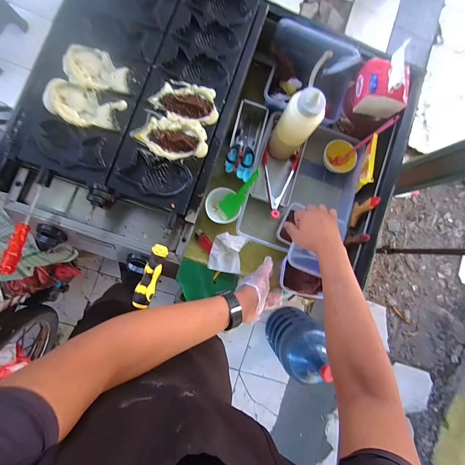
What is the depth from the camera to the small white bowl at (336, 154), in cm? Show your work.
Opposite edges: (322, 156), (357, 156)
Physical size across the line of sight ≈ 9.8 cm
Size in the image = 357 − 322 = 35 px
Focal length ≈ 250 px
Depth = focal length × physical size ÷ size in the image = 250 × 9.8 ÷ 35 = 70.0 cm
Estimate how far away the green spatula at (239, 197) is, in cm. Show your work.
Opposite edges: (259, 170), (221, 212)
Physical size across the line of sight ≈ 14.7 cm
Size in the image = √((259 − 221)² + (212 − 170)²) = 57 px
Depth = focal length × physical size ÷ size in the image = 250 × 14.7 ÷ 57 = 64.5 cm
